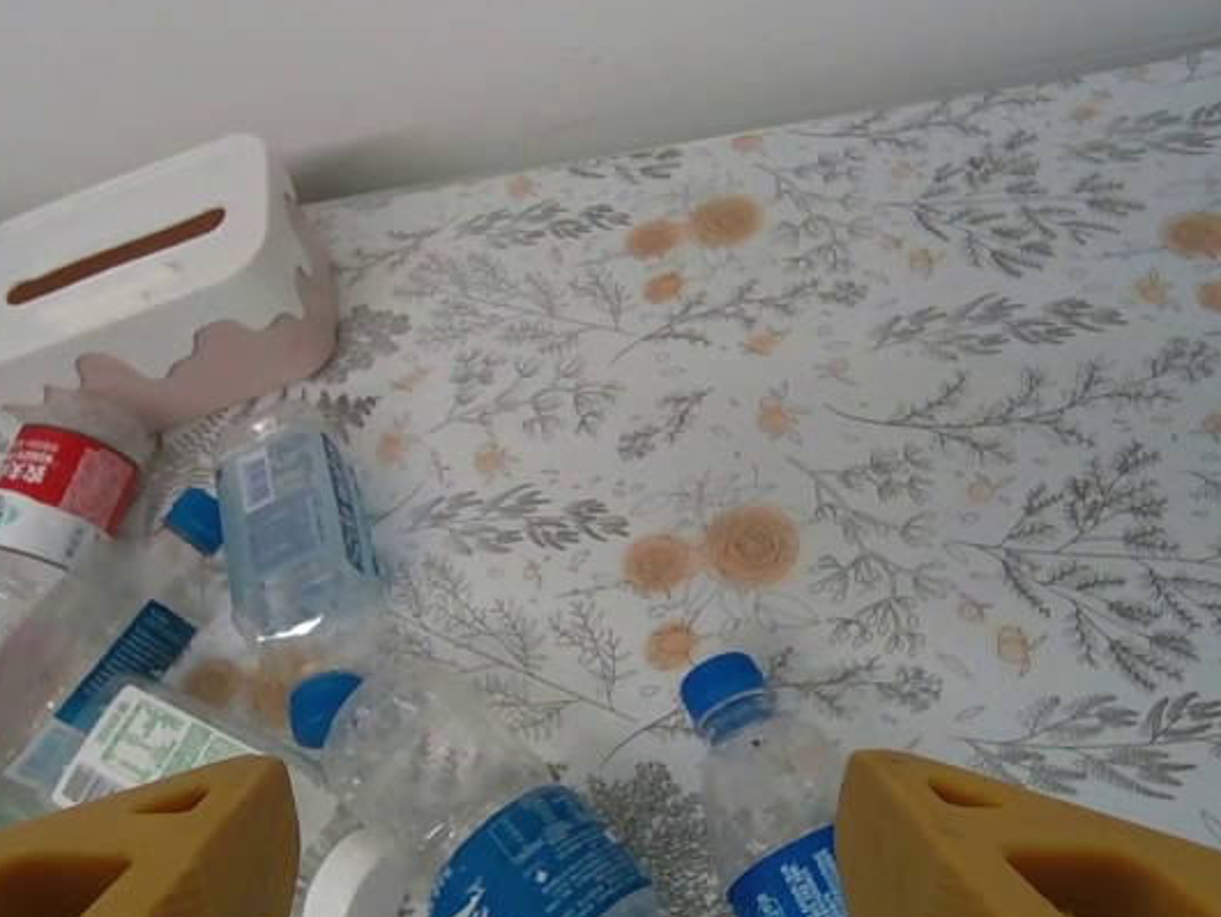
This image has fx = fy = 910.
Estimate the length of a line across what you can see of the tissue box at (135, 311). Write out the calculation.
Actual size: about 14.7 cm
Edge pixels: (90, 189), (177, 422)
Size in pixels = sqrt((177 - 90)^2 + (422 - 189)^2) = 249 px
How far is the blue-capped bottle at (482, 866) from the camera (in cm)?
28.7
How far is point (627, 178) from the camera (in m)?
0.539
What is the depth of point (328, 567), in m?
0.381
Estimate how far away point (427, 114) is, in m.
0.593
